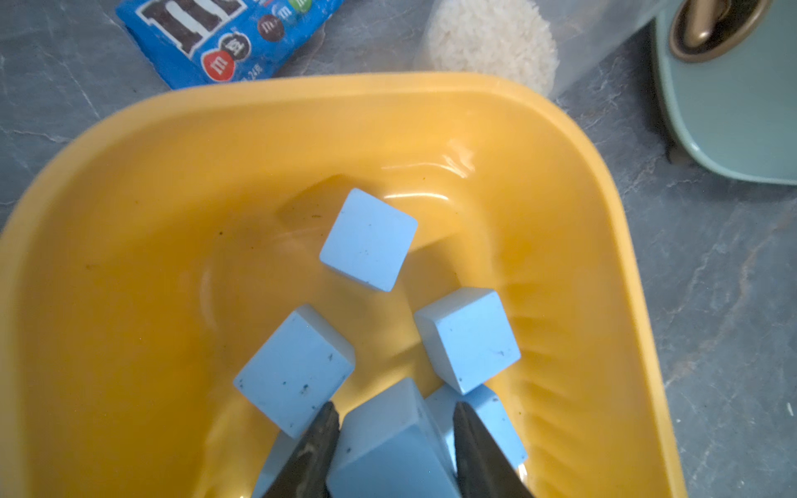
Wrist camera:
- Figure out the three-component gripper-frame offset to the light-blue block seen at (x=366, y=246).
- left 1.1 centimetres / up 4.2 centimetres / forward 3.2 centimetres
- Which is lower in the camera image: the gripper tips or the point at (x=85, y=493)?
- the point at (x=85, y=493)
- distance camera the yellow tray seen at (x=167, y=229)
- about 9.3 centimetres
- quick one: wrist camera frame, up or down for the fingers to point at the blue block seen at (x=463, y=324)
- up
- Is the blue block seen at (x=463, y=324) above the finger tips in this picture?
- yes
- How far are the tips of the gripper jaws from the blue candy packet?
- about 15.8 centimetres
